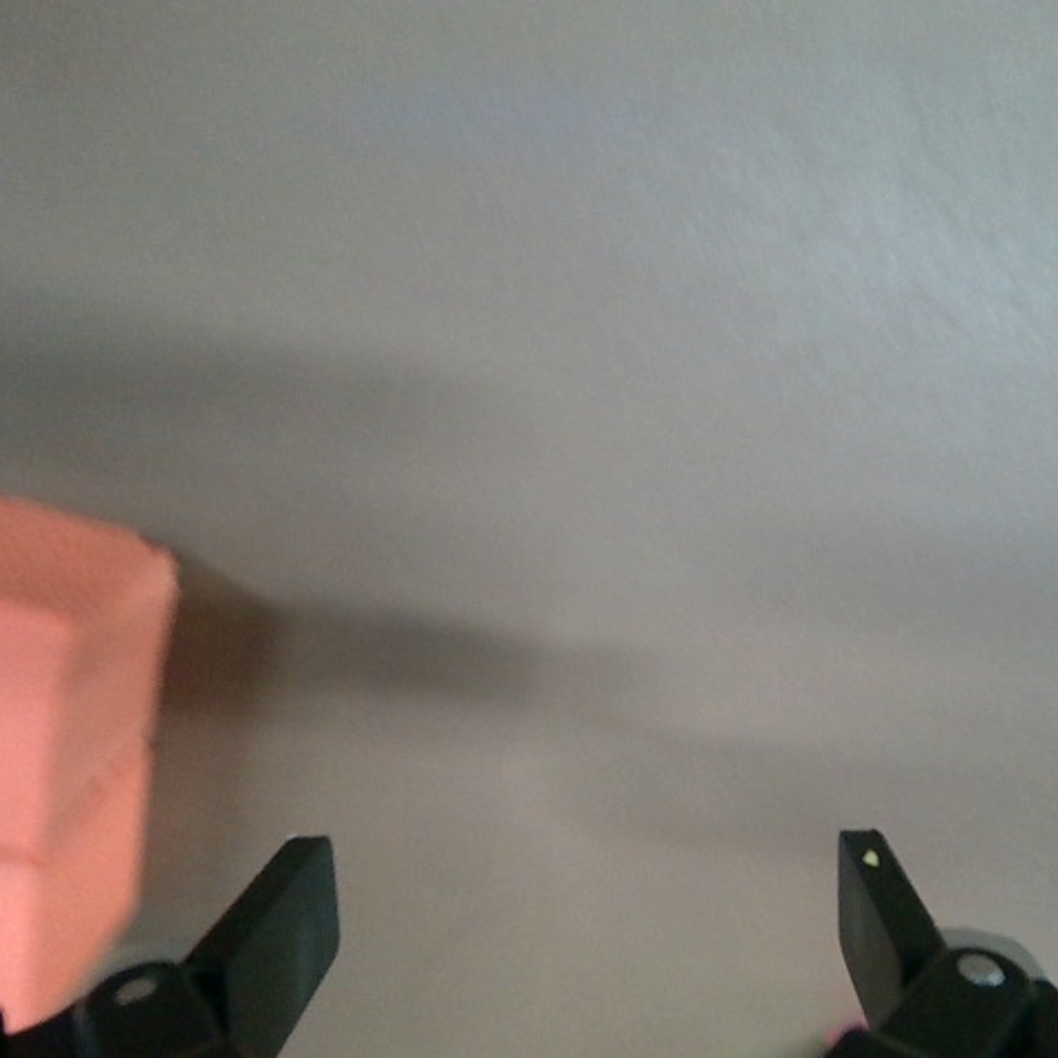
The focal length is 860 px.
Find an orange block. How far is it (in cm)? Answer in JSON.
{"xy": [56, 600], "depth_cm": 19.7}
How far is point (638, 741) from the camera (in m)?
0.273
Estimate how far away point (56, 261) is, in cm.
22.0
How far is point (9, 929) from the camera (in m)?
0.205
